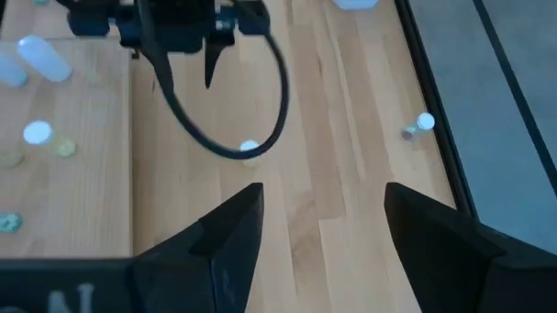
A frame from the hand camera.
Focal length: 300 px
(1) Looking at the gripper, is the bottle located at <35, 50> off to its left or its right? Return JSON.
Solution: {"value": "left"}
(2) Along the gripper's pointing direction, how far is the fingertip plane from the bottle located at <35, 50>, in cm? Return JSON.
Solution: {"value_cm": 28}
